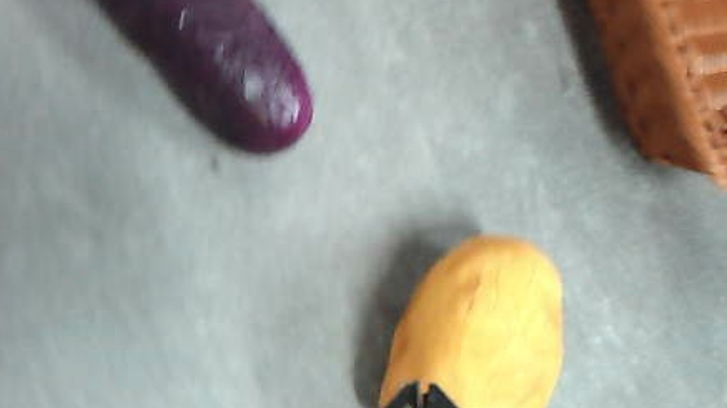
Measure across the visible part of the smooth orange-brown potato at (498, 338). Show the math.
Physical size ≈ 6.1 cm
Edges: (406, 309), (563, 359)
Size in the image = √((563 − 406)² + (359 − 309)²) = 165 px
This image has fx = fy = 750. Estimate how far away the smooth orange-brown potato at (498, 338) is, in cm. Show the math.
Depth = focal length × physical size / size in the image = 750 × 6.1 / 165 = 27.7 cm
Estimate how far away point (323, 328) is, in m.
0.286
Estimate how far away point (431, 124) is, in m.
0.333
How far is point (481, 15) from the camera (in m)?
0.361
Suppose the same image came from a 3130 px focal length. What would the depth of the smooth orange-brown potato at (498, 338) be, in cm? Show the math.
Depth = focal length × physical size / size in the image = 3130 × 6.1 / 165 = 115.7 cm
